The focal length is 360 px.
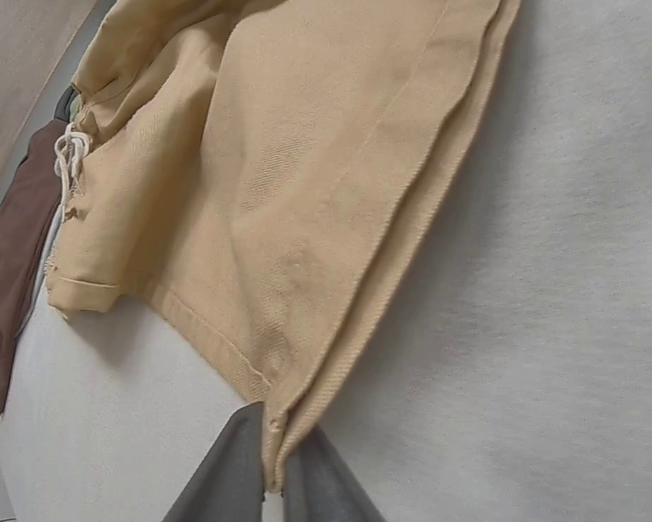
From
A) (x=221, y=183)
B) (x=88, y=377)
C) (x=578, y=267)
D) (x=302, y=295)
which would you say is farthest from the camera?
(x=88, y=377)

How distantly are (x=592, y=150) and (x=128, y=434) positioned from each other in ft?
0.647

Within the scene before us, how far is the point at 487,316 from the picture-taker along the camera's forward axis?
0.076m

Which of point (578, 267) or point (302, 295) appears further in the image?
point (302, 295)

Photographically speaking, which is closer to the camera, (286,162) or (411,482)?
(411,482)

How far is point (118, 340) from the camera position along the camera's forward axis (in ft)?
0.589

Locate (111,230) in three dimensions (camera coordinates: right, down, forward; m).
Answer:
(-0.099, -0.013, 0.150)

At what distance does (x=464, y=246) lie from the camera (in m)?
0.083

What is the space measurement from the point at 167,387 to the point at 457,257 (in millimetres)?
123

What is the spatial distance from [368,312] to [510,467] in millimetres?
42

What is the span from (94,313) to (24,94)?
94.6 centimetres

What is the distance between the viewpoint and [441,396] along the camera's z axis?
0.251 ft

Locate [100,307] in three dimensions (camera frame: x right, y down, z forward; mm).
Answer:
(-109, 25, 156)

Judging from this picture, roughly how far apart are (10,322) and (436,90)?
1.623 ft

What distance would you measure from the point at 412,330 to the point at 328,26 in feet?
0.352

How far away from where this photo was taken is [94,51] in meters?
0.221

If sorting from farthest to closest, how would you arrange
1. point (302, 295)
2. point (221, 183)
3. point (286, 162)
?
point (221, 183)
point (286, 162)
point (302, 295)

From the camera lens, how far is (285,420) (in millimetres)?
78

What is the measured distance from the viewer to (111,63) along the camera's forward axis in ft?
0.771

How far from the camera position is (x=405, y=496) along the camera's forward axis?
0.241 ft

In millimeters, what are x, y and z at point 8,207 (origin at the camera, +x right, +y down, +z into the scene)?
(-463, -69, 404)

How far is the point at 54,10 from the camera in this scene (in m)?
0.742

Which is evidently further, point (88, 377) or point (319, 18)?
point (88, 377)
